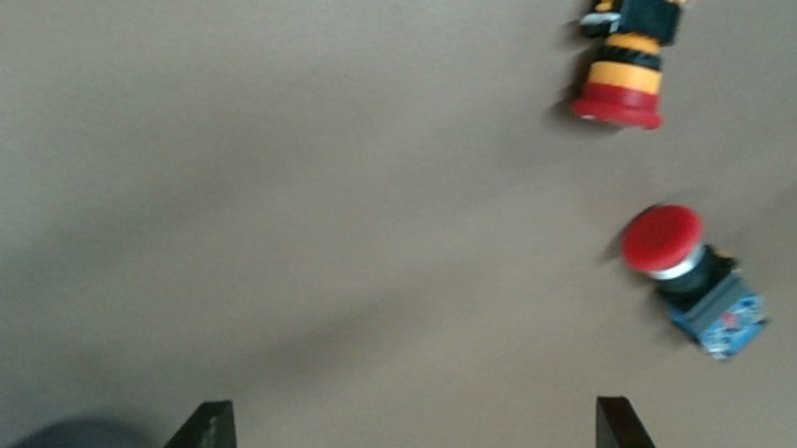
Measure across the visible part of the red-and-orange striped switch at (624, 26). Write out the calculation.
Physical size: about 3.8 cm
Edge pixels: (585, 15), (672, 41)
Apparent size = sqrt((672 - 585)^2 + (41 - 15)^2) = 91 px
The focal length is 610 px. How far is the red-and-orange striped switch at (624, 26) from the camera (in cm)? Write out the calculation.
Depth = focal length * physical size / apparent size = 610 * 3.8 / 91 = 25.5 cm
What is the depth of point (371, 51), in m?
0.252
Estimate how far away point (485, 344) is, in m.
0.296
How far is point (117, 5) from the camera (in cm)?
22.6
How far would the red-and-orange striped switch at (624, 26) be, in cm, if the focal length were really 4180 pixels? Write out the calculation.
Depth = focal length * physical size / apparent size = 4180 * 3.8 / 91 = 174.5 cm
